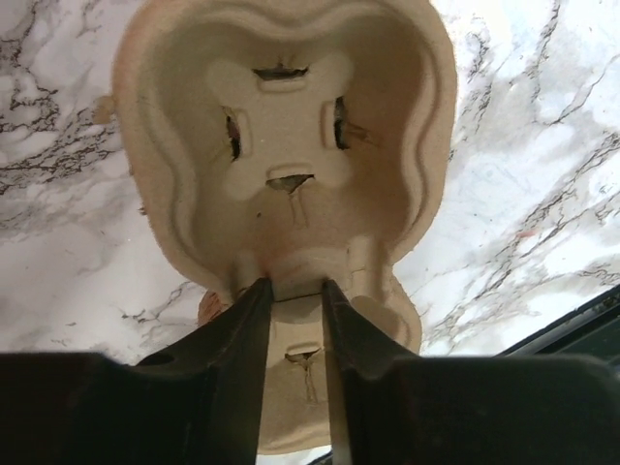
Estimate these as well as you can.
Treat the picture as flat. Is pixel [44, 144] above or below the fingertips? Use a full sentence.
Pixel [44, 144] appears above the fingertips in the picture.
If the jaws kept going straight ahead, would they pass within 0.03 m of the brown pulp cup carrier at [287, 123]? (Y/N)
N
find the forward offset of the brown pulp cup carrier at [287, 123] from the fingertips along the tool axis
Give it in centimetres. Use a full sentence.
Looking down the gripper's axis, the fingertips are behind the brown pulp cup carrier at [287, 123] by 4.7 cm.
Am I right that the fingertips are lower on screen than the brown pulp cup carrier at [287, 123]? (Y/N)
Y.
